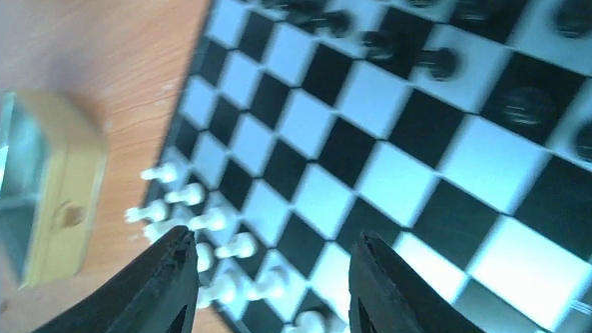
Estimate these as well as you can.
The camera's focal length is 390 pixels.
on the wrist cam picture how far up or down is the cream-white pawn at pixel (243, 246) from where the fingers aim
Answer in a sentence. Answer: In the wrist view, the vertical jog that puts the tool tip in line with the cream-white pawn at pixel (243, 246) is 12 cm down.
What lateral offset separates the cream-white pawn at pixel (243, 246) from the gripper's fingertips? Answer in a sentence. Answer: Compared with the fingertips, the cream-white pawn at pixel (243, 246) sits off to the side by 2 cm to the left.
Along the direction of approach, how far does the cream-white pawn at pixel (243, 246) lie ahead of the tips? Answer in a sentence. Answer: Ignoring sideways offset, the cream-white pawn at pixel (243, 246) is ahead of the fingertips along the approach axis by 11 cm.
